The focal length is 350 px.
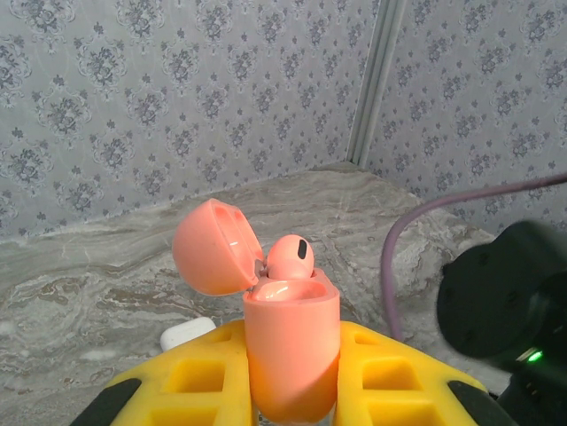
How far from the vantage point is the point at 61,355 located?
350 mm

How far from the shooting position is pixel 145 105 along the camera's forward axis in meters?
0.538

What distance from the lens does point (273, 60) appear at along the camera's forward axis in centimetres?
65.4

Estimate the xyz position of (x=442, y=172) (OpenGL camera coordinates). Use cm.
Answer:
(37.3, 9.4, -80.1)

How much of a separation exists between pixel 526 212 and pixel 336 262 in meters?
0.438

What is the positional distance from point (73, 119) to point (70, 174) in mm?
85

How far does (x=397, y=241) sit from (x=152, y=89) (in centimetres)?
47.5

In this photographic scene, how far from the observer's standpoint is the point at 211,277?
83mm

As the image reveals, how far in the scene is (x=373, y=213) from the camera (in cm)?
68.9

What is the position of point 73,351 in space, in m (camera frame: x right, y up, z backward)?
(-0.215, -0.142, -0.356)

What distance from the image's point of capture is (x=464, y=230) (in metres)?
0.677

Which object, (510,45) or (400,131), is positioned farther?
(400,131)

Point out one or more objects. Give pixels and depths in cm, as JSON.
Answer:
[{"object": "orange charging case", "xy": [288, 311], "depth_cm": 6.7}, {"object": "counter", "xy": [106, 267], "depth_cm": 46.6}]

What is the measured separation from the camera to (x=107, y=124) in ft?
1.696

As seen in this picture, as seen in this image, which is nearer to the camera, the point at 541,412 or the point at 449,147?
the point at 541,412

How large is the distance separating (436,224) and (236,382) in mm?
694

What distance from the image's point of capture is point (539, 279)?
141 mm

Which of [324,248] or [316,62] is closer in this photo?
[324,248]
